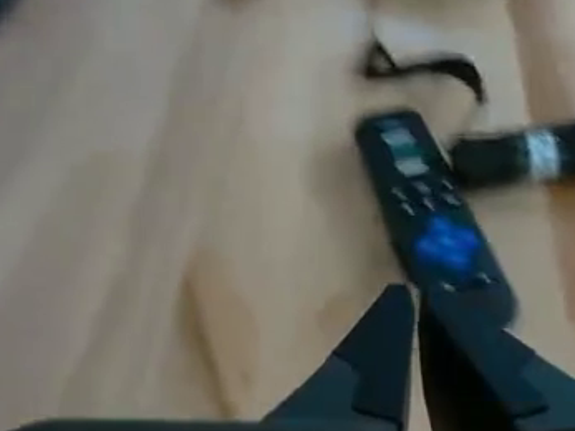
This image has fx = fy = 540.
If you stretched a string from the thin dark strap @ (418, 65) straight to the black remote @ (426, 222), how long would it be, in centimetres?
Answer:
15.3
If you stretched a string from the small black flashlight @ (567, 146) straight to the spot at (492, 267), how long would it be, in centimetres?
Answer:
8.6
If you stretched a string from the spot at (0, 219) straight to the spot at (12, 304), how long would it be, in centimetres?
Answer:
6.6
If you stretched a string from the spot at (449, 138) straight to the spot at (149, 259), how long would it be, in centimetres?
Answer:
18.2
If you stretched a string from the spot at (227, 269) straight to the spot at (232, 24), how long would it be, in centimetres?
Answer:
22.7
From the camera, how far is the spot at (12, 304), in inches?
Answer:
11.8
